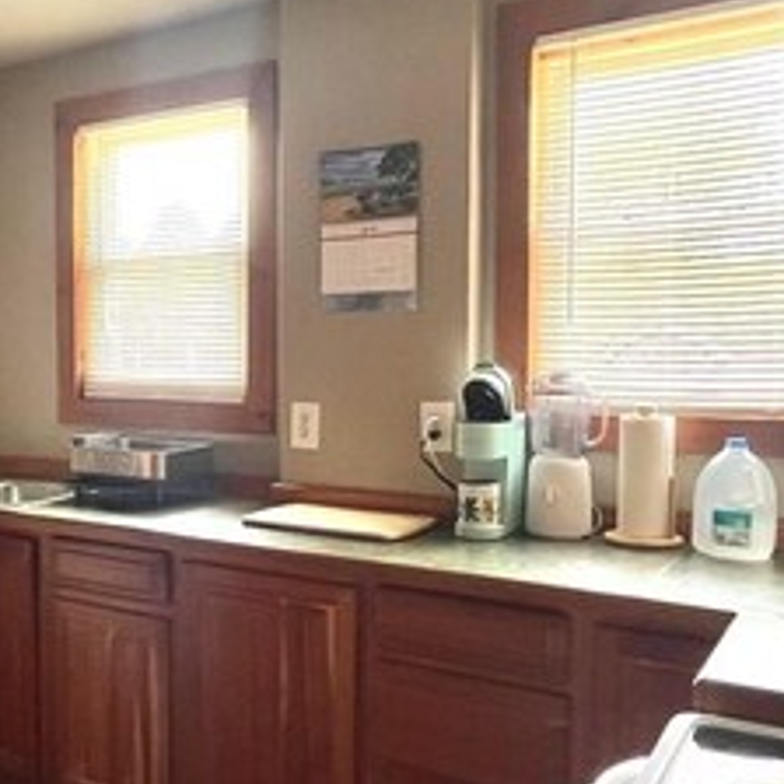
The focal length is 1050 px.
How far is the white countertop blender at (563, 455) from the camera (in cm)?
243.8
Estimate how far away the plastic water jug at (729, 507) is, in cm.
219.1
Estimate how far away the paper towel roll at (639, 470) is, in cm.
230.1
